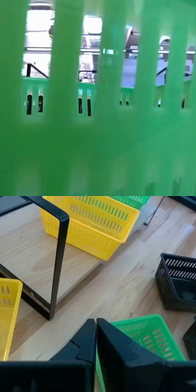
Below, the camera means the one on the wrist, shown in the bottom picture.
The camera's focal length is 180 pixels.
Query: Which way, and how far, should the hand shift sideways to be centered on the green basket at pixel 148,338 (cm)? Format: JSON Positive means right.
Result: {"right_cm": 9.9}
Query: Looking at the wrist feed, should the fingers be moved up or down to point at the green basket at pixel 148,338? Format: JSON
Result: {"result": "down"}
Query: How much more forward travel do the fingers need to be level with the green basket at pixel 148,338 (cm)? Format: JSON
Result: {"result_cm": 14.0}
